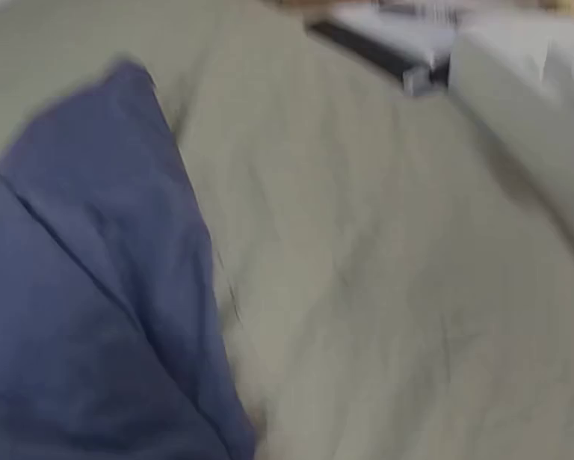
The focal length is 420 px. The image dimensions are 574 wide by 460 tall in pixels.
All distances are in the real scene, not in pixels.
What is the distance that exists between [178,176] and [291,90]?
140 mm

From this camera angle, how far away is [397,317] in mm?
237

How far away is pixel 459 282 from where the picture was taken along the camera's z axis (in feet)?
0.822

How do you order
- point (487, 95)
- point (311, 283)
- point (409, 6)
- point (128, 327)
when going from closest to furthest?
point (128, 327), point (311, 283), point (487, 95), point (409, 6)

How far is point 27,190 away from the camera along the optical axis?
28.5cm

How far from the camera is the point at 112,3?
0.559 m

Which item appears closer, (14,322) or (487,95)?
(14,322)

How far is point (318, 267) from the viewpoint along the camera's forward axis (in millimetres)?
258

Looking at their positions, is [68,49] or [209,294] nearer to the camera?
[209,294]

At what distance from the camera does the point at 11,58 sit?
0.488 m

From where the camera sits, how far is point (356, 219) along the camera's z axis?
0.279 m

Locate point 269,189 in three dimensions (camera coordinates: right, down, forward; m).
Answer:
(-0.011, -0.028, 0.295)

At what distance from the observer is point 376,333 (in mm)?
232

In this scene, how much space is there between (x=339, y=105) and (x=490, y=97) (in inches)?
4.93

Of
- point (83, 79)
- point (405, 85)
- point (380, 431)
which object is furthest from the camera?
point (83, 79)

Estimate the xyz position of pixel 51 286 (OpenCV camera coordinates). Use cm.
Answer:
(-14.7, 3.4, 23.8)

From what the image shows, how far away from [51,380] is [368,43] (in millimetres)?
401

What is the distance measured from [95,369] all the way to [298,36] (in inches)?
15.07

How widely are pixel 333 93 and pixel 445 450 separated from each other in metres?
0.282

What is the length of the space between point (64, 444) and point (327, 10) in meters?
0.503

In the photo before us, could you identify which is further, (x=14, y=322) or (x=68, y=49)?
(x=68, y=49)

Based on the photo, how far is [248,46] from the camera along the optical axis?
0.422 m

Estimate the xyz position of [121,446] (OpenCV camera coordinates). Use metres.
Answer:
(-0.075, 0.106, 0.176)
